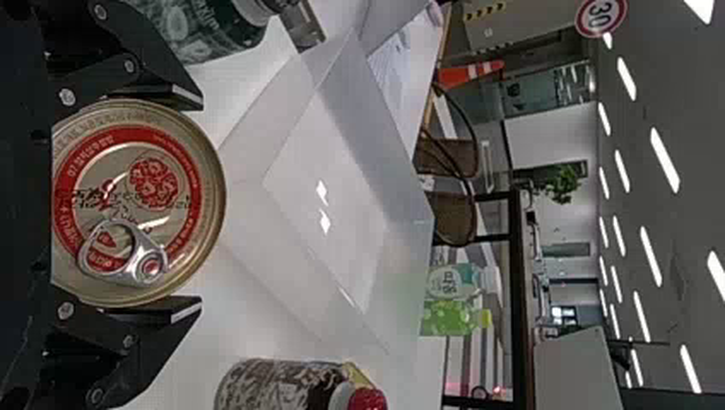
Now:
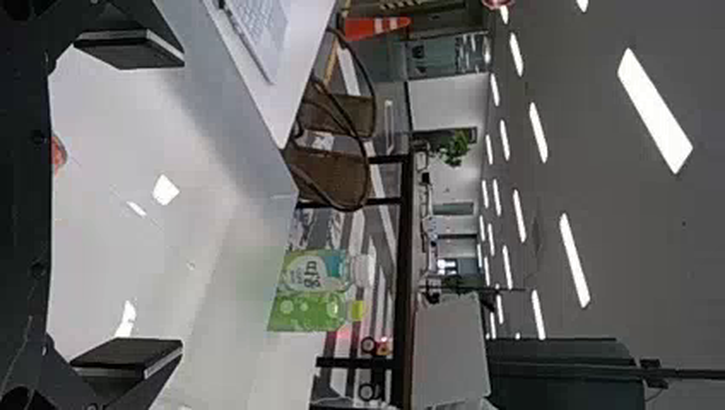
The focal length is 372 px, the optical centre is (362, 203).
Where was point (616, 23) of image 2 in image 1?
out of view
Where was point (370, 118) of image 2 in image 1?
[472, 158]
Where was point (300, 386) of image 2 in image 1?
[432, 394]
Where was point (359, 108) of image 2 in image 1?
[459, 150]
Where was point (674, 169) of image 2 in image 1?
out of view
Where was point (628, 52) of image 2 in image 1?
out of view
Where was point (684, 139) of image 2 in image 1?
out of view
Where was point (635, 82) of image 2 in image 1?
out of view
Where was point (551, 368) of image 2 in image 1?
out of view
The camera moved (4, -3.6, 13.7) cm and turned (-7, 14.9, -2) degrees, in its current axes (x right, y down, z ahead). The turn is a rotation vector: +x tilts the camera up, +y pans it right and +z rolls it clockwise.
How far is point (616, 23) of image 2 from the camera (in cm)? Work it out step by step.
Same point in image 1: out of view, so can't triangulate
Estimated depth ≈ 338.7 cm
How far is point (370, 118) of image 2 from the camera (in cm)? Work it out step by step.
Same point in image 1: (472, 158)
Lens distortion: small
Without the rotation = (472, 158) rotated by (7, -14.9, 2) degrees = (376, 116)
Shift in x = 376 − 370 = 6 px, too small to triangulate
Estimated depth ≈ 192.7 cm
